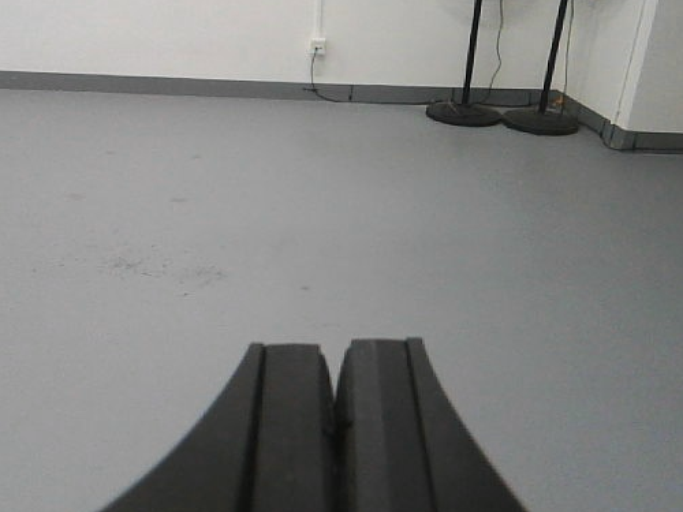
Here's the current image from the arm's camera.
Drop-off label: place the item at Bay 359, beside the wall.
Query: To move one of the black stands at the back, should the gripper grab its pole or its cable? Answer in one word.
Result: Pole
Query: the depth at the point at (124, 303) (m)?
Result: approximately 1.77 m
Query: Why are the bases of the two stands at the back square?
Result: They aren't square; the bases of both stands are round.
Query: How far is the wall socket at (317, 44) from the point at (164, 22) (m)?
Result: approximately 0.79 m
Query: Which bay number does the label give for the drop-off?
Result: Bay 359
Query: Has the point at (414, 124) got more than 2 m of space between it and the camera?
Result: yes
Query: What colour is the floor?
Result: Light grey
Query: Tell me the distance from the viewpoint to the wall socket at (317, 44). (in m)
Result: approximately 3.45 m
